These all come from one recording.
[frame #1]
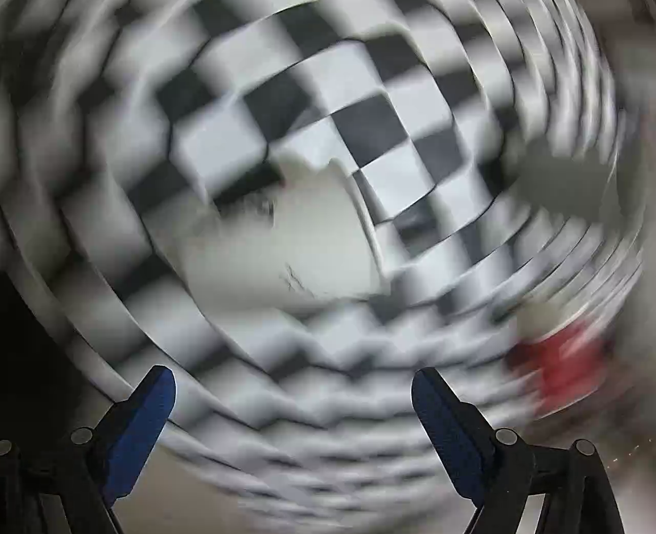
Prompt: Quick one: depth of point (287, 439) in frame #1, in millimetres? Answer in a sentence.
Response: Point (287, 439) in frame #1 has a depth from the camera of 263 millimetres.

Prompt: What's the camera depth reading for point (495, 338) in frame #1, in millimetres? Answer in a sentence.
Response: The camera sees point (495, 338) in frame #1 at a depth of 257 millimetres.

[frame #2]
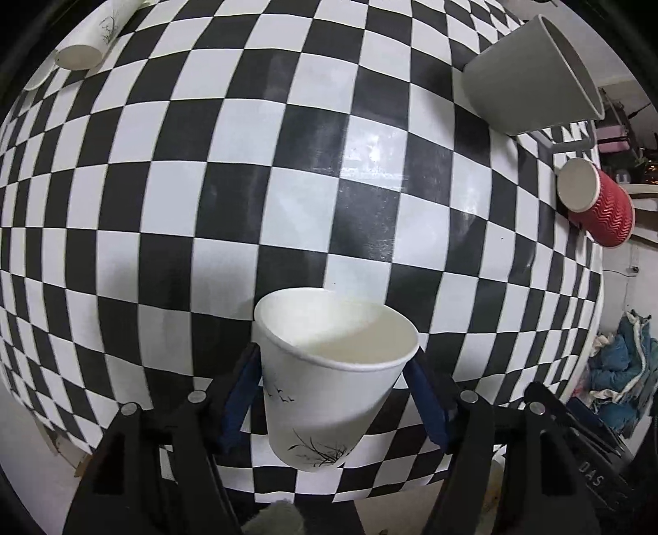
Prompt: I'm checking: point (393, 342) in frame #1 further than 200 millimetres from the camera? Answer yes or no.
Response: yes

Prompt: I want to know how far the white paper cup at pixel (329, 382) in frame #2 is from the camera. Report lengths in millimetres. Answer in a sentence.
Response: The white paper cup at pixel (329, 382) in frame #2 is at a depth of 80 millimetres.

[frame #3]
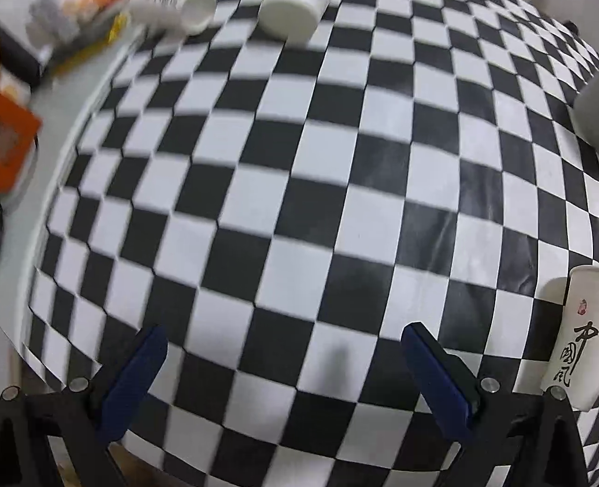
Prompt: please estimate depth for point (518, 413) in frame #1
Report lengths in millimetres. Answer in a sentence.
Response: The range from the camera to point (518, 413) in frame #1 is 318 millimetres.

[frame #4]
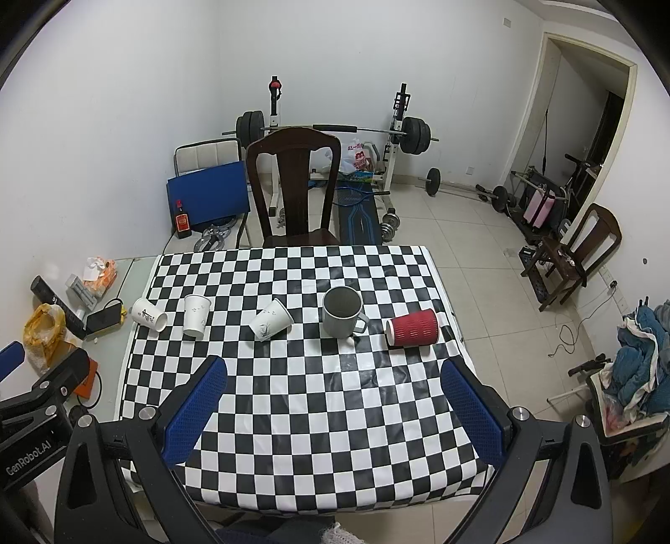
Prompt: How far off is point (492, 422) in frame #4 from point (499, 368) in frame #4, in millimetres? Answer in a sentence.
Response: Point (492, 422) in frame #4 lies at a distance from point (499, 368) in frame #4 of about 1586 millimetres.

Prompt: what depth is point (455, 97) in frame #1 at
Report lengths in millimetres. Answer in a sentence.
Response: Along the camera's viewing axis, point (455, 97) in frame #1 is 175 millimetres out.

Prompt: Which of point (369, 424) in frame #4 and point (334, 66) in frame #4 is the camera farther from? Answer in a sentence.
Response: When point (369, 424) in frame #4 and point (334, 66) in frame #4 are compared by camera distance, the farther is point (334, 66) in frame #4.

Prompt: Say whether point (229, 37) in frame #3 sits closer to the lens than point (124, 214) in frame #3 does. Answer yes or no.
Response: no

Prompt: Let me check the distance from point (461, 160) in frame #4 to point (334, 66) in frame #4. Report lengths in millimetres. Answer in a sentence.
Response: The actual distance between point (461, 160) in frame #4 and point (334, 66) in frame #4 is close to 1552 millimetres.

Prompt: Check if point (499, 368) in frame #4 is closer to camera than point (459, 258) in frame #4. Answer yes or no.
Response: yes

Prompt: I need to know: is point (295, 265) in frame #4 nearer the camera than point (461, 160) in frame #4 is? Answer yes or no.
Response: yes

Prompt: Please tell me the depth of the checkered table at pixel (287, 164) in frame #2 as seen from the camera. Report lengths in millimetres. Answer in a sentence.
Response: The range from the camera to the checkered table at pixel (287, 164) in frame #2 is 127 millimetres.

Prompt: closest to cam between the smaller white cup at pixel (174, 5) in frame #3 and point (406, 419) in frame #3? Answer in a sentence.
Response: Between the smaller white cup at pixel (174, 5) in frame #3 and point (406, 419) in frame #3, the one that comes first in depth is point (406, 419) in frame #3.

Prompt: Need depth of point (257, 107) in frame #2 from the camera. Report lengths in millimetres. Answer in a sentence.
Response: Looking through the camera, point (257, 107) in frame #2 is about 117 millimetres away.

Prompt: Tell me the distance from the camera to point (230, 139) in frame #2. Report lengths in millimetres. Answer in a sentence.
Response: From where the picture was taken, point (230, 139) in frame #2 is about 118 millimetres away.

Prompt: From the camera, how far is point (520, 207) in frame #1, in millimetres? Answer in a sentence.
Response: Relative to the camera, point (520, 207) in frame #1 sits at a depth of 211 millimetres.

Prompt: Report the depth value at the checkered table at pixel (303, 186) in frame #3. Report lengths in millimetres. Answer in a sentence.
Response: Along the camera's viewing axis, the checkered table at pixel (303, 186) in frame #3 is 178 millimetres out.

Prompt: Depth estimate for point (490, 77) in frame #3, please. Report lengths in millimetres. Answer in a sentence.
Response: Point (490, 77) in frame #3 lies at roughly 183 millimetres from the camera.

